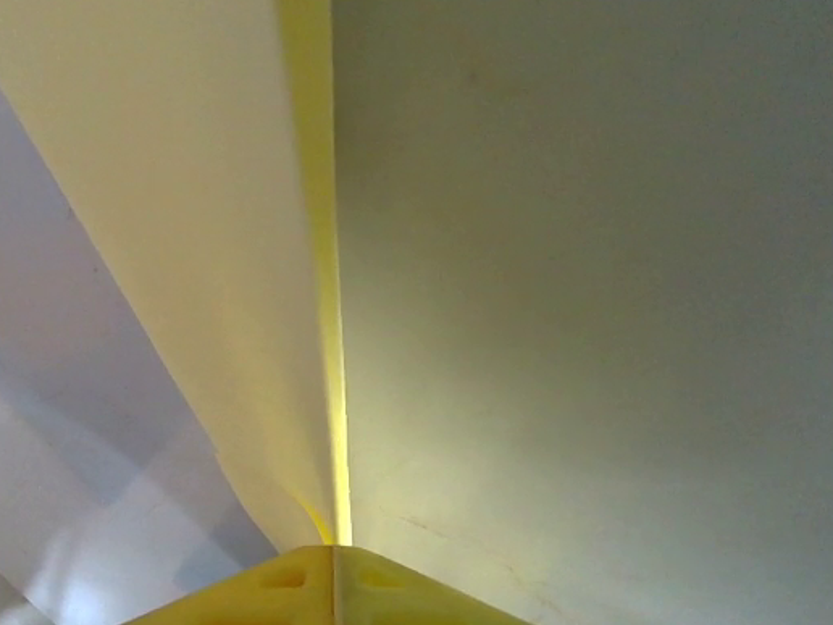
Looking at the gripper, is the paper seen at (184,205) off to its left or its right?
Left.
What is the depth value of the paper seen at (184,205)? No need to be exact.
Roughly 95 mm.
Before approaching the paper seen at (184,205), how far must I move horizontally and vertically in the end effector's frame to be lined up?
22 mm left; 49 mm up.
